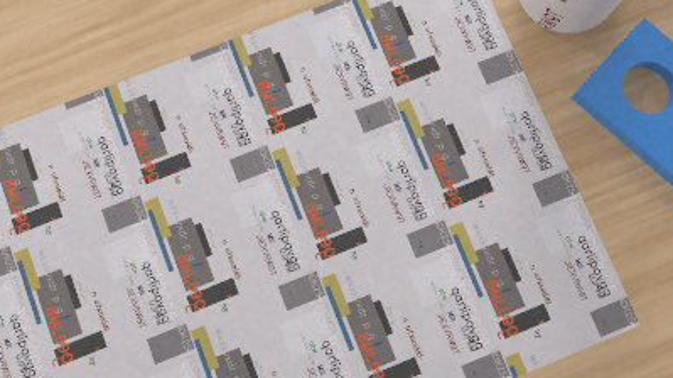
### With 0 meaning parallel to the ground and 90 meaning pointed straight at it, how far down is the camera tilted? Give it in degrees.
Approx. 81°.

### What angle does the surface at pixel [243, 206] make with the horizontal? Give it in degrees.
Approx. 0°.

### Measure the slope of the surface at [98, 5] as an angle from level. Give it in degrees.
Approx. 0°.

